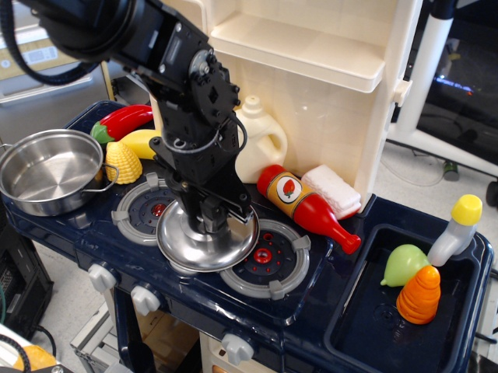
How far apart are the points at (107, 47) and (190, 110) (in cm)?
9.7
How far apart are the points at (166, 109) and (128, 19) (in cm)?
10.9
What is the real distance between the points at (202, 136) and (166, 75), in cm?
7.6
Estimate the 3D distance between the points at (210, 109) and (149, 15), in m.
0.081
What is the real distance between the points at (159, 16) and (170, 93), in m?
0.075
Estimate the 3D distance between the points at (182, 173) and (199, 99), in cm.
9.7
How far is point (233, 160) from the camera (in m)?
0.370
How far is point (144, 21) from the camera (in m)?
0.223
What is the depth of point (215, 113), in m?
0.304
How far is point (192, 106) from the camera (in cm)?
29.6
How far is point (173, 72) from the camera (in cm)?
25.2
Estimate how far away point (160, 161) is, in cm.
39.4
